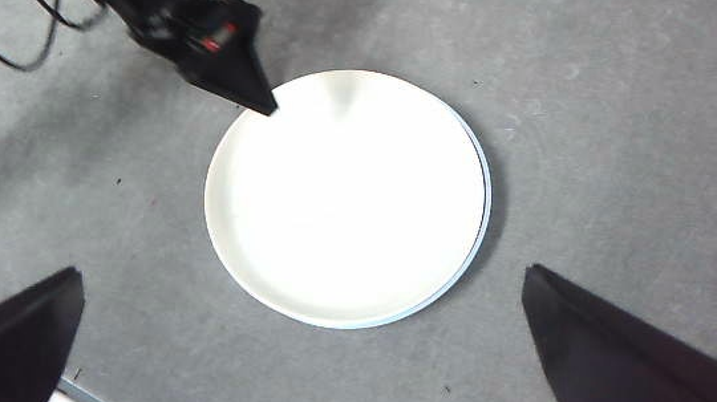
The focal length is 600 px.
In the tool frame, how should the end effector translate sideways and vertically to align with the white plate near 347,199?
0.034 m right, then 0.136 m down
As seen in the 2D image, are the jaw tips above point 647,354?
yes
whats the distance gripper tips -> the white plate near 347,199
approximately 0.339 m
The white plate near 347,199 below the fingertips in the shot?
no
